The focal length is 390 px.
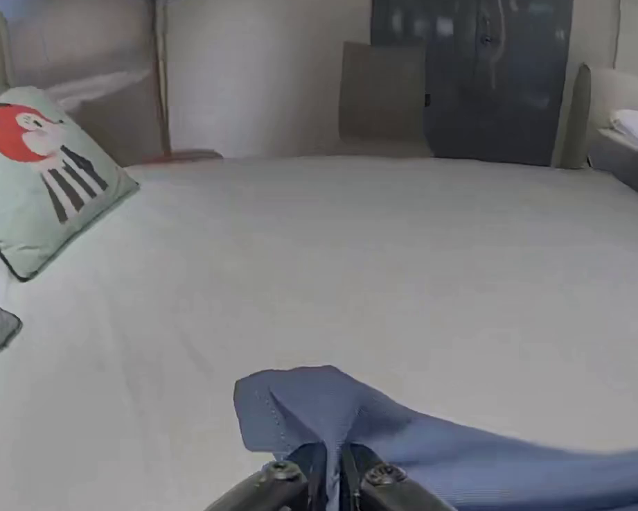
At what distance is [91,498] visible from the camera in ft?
0.828

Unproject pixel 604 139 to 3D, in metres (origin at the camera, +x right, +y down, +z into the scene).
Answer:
(1.909, -0.824, 2.138)

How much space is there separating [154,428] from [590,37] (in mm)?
3325

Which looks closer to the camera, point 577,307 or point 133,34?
point 577,307

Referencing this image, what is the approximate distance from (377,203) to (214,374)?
50.6 centimetres

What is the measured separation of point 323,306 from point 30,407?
1.205 ft

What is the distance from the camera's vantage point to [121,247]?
0.639 metres

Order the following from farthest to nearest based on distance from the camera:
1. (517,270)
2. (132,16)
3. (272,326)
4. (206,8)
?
(206,8), (132,16), (517,270), (272,326)

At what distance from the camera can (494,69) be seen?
92.64 inches

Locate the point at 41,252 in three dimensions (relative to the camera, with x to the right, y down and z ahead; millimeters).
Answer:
(-487, -13, 585)

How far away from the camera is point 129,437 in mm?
312

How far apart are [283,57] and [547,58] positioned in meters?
1.836

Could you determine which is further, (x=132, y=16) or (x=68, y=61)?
(x=132, y=16)

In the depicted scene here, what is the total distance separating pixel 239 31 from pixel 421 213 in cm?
207.8

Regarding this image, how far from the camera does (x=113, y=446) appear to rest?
302 mm

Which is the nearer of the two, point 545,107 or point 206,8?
point 206,8

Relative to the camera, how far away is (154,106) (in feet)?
7.354

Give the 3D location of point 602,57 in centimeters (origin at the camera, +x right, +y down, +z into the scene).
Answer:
(208.7, -153.9, 221.8)

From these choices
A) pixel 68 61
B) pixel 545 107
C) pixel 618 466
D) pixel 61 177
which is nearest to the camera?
pixel 618 466

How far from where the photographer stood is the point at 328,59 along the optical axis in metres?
2.315

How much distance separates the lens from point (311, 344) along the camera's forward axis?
0.424m

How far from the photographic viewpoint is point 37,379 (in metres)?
0.366

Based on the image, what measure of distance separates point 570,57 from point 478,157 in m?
1.070
